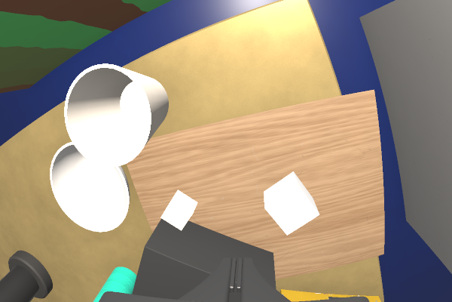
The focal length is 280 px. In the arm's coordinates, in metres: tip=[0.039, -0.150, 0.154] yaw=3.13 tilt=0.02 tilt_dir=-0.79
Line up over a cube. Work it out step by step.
Cube: pixel (290, 204)
Spot straight below the gripper: (246, 178)
Offset right in the image ≈ 0.042 m
Offset up in the image ≈ -0.010 m
Image right, in the arm's axes = (cos(yaw), sin(yaw)) = (cos(3.13), sin(3.13)) = (-1.000, 0.012)
Image up, in the arm's axes = (-sin(yaw), cos(yaw)) = (-0.012, -1.000)
Move = offset right · image right + offset up · image up = 0.042 · (-1.000, 0.012) + (-0.010) · (-0.012, -1.000) = (-0.042, 0.011) m
Target = tip + move = (0.039, -0.150) + (-0.042, 0.011) = (-0.003, -0.139) m
Distance to move = √((-0.042)² + 0.011²) = 0.043 m
Already lined up (within 0.02 m)? 0.043 ≥ 0.02, so no
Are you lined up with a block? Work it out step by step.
Block: pixel (180, 210)
Spot straight below the gripper: (246, 178)
Offset right in the image ≈ -0.066 m
Offset up in the image ≈ -0.025 m
Image right, in the arm's axes = (cos(yaw), sin(yaw)) = (cos(3.13), sin(3.13)) = (-1.000, 0.012)
Image up, in the arm's axes = (-sin(yaw), cos(yaw)) = (-0.012, -1.000)
Move = offset right · image right + offset up · image up = -0.066 · (-1.000, 0.012) + (-0.025) · (-0.012, -1.000) = (0.066, 0.024) m
Target = tip + move = (0.039, -0.150) + (0.066, 0.024) = (0.105, -0.126) m
Distance to move = √(0.066² + 0.024²) = 0.070 m
Lined up (within 0.02 m)? 0.070 ≥ 0.02, so no
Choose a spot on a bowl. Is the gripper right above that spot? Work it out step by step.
Bowl: pixel (88, 190)
Spot straight below the gripper: (246, 178)
Offset right in the image ≈ -0.186 m
Offset up in the image ≈ -0.017 m
Image right, in the arm's axes = (cos(yaw), sin(yaw)) = (cos(3.13), sin(3.13)) = (-1.000, 0.012)
Image up, in the arm's axes = (-sin(yaw), cos(yaw)) = (-0.012, -1.000)
Move = offset right · image right + offset up · image up = -0.186 · (-1.000, 0.012) + (-0.017) · (-0.012, -1.000) = (0.186, 0.015) m
Target = tip + move = (0.039, -0.150) + (0.186, 0.015) = (0.225, -0.135) m
Distance to move = √(0.186² + 0.015²) = 0.187 m
Lined up (within 0.02 m)? 0.187 ≥ 0.02, so no
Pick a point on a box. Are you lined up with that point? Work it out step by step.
Box: pixel (192, 261)
Spot straight below the gripper: (246, 178)
Offset right in the image ≈ -0.048 m
Offset up in the image ≈ -0.058 m
Image right, in the arm's axes = (cos(yaw), sin(yaw)) = (cos(3.13), sin(3.13)) = (-1.000, 0.012)
Image up, in the arm's axes = (-sin(yaw), cos(yaw)) = (-0.012, -1.000)
Move = offset right · image right + offset up · image up = -0.048 · (-1.000, 0.012) + (-0.058) · (-0.012, -1.000) = (0.049, 0.057) m
Target = tip + move = (0.039, -0.150) + (0.049, 0.057) = (0.088, -0.093) m
Distance to move = √(0.049² + 0.057²) = 0.075 m
Lined up (within 0.02 m)? 0.075 ≥ 0.02, so no
